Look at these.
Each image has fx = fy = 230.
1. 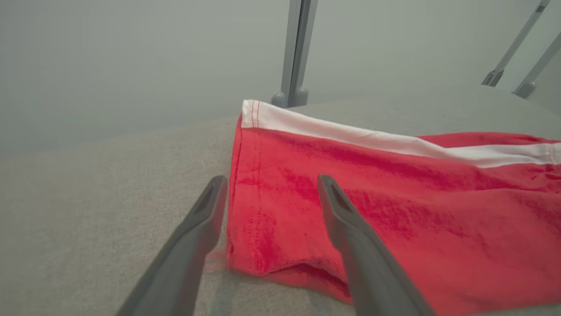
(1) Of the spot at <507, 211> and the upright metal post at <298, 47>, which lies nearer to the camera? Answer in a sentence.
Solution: Of the spot at <507, 211> and the upright metal post at <298, 47>, the shallower in depth is the spot at <507, 211>.
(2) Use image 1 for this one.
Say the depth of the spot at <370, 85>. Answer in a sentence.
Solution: The spot at <370, 85> sits 74.6 centimeters from the camera.
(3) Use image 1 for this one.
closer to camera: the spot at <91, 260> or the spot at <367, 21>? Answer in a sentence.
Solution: When the spot at <91, 260> and the spot at <367, 21> are compared by distance to the camera, the closer is the spot at <91, 260>.
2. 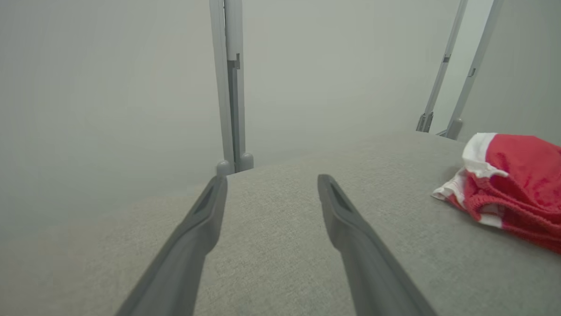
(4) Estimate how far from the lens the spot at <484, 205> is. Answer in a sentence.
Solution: The distance between the lens and the spot at <484, 205> is 22.6 centimeters.
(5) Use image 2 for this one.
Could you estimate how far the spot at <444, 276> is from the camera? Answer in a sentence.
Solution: Judging by eye, the spot at <444, 276> is 17.7 centimeters from the camera.
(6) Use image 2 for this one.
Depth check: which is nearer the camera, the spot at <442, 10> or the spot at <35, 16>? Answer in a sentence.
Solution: Depth-wise, of the spot at <442, 10> and the spot at <35, 16>, the nearer is the spot at <35, 16>.
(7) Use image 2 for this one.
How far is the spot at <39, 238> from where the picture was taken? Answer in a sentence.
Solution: The spot at <39, 238> is at a depth of 20.5 centimeters.
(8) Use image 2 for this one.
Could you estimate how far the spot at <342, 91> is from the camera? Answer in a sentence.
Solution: The spot at <342, 91> appears at a camera distance of 76.7 centimeters.
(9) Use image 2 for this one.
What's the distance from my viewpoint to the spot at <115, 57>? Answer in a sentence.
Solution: Relative to the camera, the spot at <115, 57> sits at a depth of 40.0 centimeters.
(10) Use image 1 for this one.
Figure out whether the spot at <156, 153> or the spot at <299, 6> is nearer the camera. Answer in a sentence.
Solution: Between the spot at <299, 6> and the spot at <156, 153>, the lens is nearest to the spot at <156, 153>.
